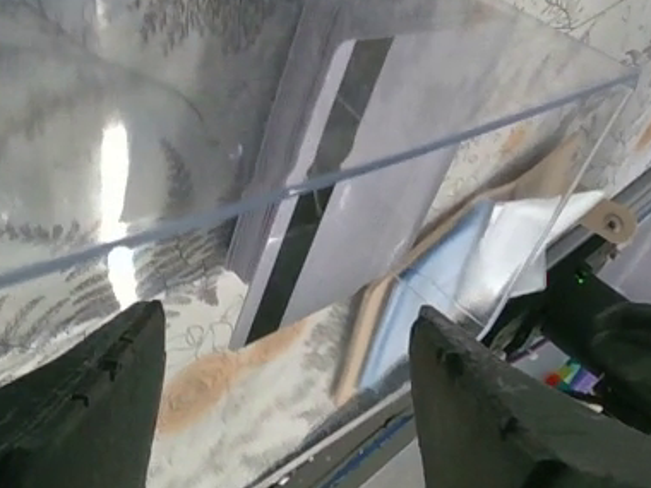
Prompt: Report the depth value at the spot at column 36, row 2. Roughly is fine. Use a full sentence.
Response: From where the picture was taken, the spot at column 36, row 2 is about 122 mm away.

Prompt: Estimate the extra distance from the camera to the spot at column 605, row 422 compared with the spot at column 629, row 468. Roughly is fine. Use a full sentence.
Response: The depth of the spot at column 605, row 422 minus the depth of the spot at column 629, row 468 comes out to 22 mm.

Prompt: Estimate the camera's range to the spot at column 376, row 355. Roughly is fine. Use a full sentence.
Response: The range from the camera to the spot at column 376, row 355 is 352 mm.

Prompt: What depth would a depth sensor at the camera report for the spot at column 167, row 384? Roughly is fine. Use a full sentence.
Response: The spot at column 167, row 384 sits 241 mm from the camera.

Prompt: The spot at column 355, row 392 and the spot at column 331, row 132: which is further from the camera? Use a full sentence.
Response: Depth comparison of the spot at column 355, row 392 and the spot at column 331, row 132: the farther is the spot at column 355, row 392.

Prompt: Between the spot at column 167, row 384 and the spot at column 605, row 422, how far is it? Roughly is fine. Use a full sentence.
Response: As the crow flies, the spot at column 605, row 422 to the spot at column 167, row 384 is 175 mm.

